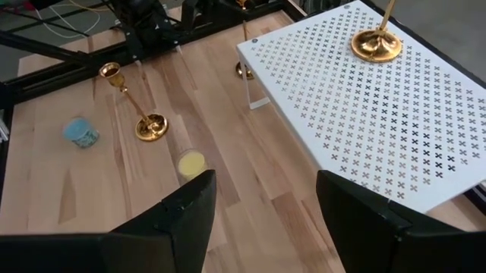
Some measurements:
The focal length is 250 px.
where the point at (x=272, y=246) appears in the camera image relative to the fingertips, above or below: Below.
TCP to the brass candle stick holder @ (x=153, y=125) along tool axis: 38.3 centimetres.
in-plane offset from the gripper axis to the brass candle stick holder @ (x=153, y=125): 20.3 centimetres left and 9.7 centimetres down.
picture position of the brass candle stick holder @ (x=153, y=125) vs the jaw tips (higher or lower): Higher.
